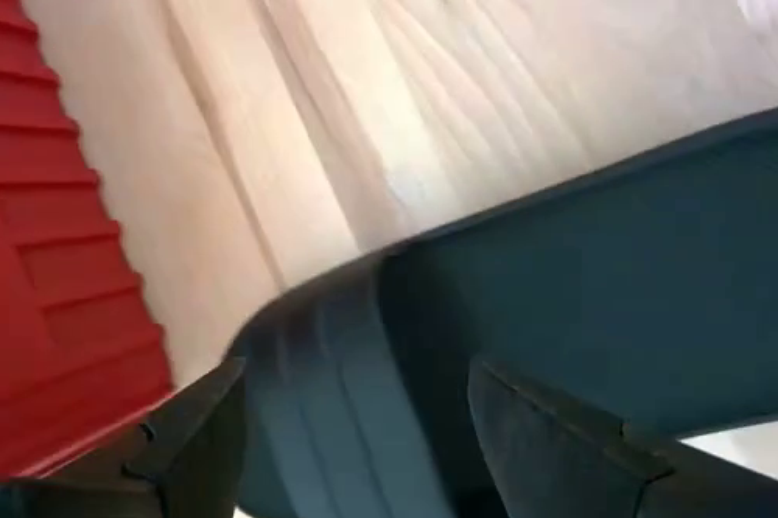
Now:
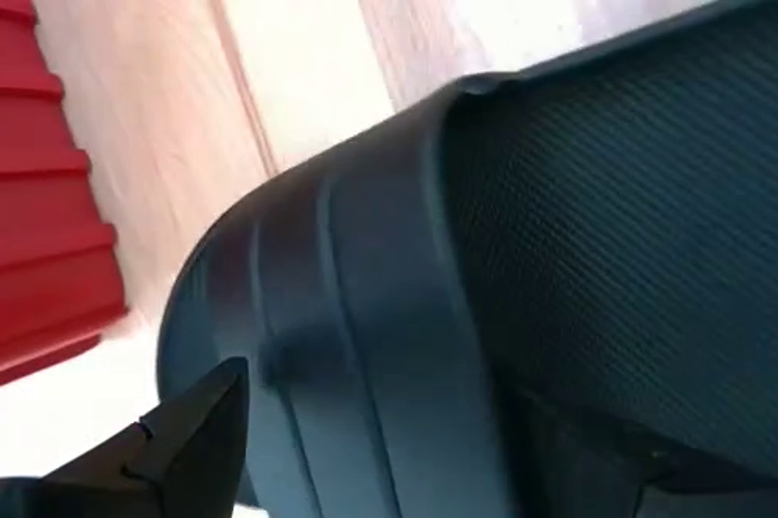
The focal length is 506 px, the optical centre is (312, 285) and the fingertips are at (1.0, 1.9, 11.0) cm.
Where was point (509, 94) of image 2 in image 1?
[417, 247]
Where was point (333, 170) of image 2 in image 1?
[321, 296]
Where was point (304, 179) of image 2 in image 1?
[303, 302]
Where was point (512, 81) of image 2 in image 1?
[417, 242]
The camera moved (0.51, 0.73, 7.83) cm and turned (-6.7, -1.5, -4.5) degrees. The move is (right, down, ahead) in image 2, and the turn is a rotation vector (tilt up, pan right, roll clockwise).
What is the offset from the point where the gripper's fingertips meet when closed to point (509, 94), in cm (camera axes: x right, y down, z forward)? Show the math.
In image 1: (417, 247)
Lens distortion: small
Without the rotation = (417, 247) rotated by (6.7, 1.5, 4.5) degrees = (438, 195)
Shift in y = 195 − 94 = 101 px
Pixels from centre = 195 − 285 = -90 px
Depth = (focal length × move down − pixels from centre × move ahead) ÷ shift = (506 × 0.73 − (-90) × 7.83) ÷ 101 = (369.38 − (-704.7)) ÷ 101 = 1074.08 ÷ 101 = 10.6 cm
Right of the camera = (x − centre x) × depth ÷ focal length = (509 − 312) × 10.6 ÷ 506 = 4.1 cm
Down from the camera = (y − centre y) × depth ÷ focal length = (94 − 285) × 10.6 ÷ 506 = -4.0 cm
Offset = (right, down, depth) − fingertips = (4.1, -4.0, 10.6) − (1.0, 1.9, 11.0) = (3.1, -5.9, -0.4) cm
Between the fingers? no
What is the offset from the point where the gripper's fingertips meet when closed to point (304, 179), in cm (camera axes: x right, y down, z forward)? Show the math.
In image 1: (303, 302)
Lens distortion: small
Without the rotation = (303, 302) rotated by (6.7, 1.5, 4.5) degrees = (317, 243)
Shift in y = 243 − 179 = 64 px
Pixels from centre = 243 − 285 = -42 px
Depth = (focal length × move down − pixels from centre × move ahead) ÷ shift = (506 × 0.73 − (-42) × 7.83) ÷ 64 = (369.38 − (-328.86)) ÷ 64 = 698.24 ÷ 64 = 10.9 cm
Right of the camera = (x − centre x) × depth ÷ focal length = (304 − 312) × 10.9 ÷ 506 = -0.2 cm
Down from the camera = (y − centre y) × depth ÷ focal length = (179 − 285) × 10.9 ÷ 506 = -2.3 cm
Offset = (right, down, depth) − fingertips = (-0.2, -2.3, 10.9) − (1.0, 1.9, 11.0) = (-1.2, -4.2, -0.1) cm
Between the fingers? no
